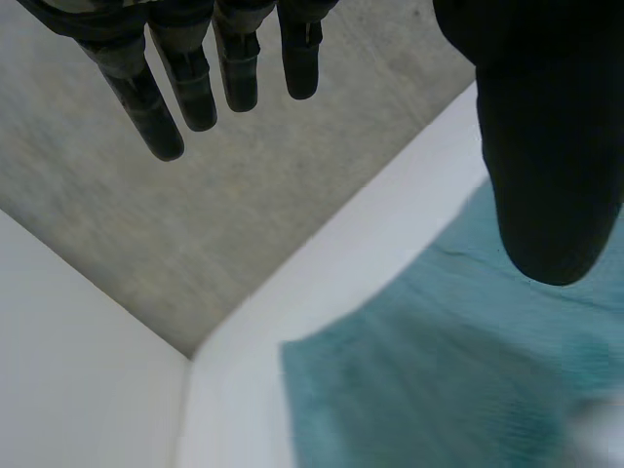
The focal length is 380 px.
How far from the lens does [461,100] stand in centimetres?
63.0

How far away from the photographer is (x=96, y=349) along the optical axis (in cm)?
47.0

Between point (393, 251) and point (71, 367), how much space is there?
0.38m

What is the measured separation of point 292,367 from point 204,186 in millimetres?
331

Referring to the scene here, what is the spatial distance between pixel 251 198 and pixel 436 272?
14.05 inches

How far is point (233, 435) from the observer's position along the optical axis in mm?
371

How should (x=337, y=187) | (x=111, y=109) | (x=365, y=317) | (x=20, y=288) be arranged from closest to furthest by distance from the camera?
(x=365, y=317), (x=20, y=288), (x=111, y=109), (x=337, y=187)

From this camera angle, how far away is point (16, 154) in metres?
0.53

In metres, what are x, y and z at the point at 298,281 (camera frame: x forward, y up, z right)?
(0.552, -0.063, -0.020)

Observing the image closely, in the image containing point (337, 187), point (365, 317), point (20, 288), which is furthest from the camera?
point (337, 187)

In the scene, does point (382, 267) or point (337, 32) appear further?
point (337, 32)

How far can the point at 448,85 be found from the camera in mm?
653

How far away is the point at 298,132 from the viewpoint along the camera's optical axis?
2.012 ft

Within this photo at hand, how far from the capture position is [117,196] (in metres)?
0.57

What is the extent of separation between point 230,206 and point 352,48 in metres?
0.32

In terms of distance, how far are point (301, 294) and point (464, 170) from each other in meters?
0.26

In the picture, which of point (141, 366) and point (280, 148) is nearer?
point (141, 366)

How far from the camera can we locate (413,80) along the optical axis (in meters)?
0.64

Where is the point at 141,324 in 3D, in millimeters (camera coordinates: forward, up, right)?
(599, -137, -269)

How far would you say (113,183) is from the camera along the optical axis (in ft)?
1.87

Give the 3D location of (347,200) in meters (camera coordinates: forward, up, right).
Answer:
(0.653, 0.063, 0.059)

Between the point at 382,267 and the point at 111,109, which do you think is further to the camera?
the point at 111,109

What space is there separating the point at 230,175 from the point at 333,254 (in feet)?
0.69
